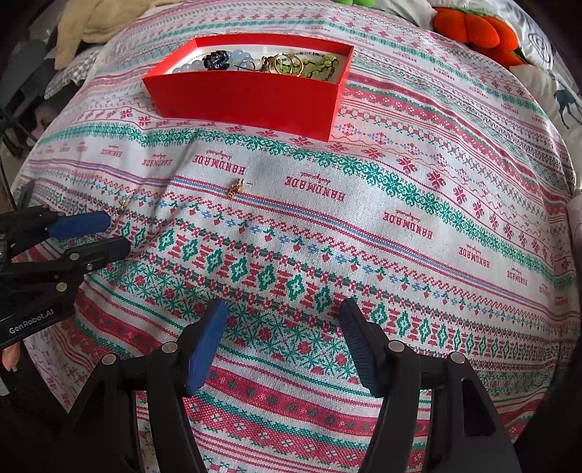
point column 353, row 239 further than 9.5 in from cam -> No.
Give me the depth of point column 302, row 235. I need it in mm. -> It's roughly 141 mm from the lens.
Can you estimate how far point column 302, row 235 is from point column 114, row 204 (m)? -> That's roughly 0.166 m.
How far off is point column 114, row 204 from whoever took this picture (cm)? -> Estimated at 15.4 cm.
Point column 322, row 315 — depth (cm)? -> 12.3 cm, roughly.
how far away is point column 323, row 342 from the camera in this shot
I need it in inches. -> About 4.5 in.
